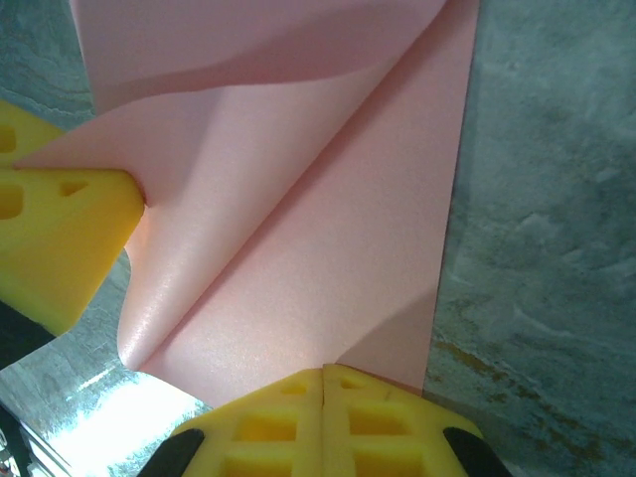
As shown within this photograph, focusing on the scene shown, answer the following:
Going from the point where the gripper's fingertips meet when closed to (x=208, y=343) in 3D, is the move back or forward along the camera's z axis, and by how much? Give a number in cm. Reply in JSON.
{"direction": "forward", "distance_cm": 2.1}

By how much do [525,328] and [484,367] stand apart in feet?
0.038

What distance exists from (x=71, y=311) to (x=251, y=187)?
0.175 ft

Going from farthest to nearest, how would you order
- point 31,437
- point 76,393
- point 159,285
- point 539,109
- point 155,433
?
1. point 31,437
2. point 76,393
3. point 155,433
4. point 159,285
5. point 539,109

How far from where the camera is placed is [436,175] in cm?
6.4

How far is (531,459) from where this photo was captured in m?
0.072

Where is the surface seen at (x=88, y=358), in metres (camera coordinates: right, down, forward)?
(-0.108, 0.056, 0.180)

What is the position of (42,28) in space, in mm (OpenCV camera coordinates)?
(-81, -62, 113)

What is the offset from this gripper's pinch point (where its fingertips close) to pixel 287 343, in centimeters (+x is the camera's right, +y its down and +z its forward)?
(-0.9, -0.9, 0.3)

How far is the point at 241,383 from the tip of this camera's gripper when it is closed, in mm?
31

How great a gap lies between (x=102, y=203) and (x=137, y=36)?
0.041 m

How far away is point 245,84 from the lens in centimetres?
7.8

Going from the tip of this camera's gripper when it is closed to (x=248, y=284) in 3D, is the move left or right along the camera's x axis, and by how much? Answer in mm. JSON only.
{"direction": "left", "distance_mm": 19}

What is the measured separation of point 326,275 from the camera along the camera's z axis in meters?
0.083

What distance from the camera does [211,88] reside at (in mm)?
76

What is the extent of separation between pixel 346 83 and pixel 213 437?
0.201ft

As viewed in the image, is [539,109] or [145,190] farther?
[145,190]

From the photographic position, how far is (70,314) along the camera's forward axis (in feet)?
0.296

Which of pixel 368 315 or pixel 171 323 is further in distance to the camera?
pixel 171 323

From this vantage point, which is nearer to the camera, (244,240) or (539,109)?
(539,109)

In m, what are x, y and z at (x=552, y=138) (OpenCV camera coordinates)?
(0.033, -0.014, 0.054)

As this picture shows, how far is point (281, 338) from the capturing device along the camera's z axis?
97 mm

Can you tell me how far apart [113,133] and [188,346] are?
0.221 feet

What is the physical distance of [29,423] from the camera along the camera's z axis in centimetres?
29.6

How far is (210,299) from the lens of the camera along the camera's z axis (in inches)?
4.21

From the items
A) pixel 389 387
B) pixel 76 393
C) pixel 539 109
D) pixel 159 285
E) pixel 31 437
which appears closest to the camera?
pixel 539 109

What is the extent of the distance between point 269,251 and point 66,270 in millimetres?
45
